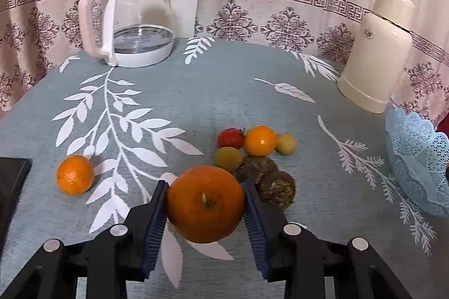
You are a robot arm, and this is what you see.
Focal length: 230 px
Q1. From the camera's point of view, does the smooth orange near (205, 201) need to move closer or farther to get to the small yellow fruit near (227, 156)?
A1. Farther

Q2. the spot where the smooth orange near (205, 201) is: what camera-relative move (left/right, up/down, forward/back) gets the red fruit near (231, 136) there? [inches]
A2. Left 1.2 inches, then down 0.9 inches, then back 6.1 inches

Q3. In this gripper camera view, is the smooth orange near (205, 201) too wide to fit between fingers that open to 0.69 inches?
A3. Yes

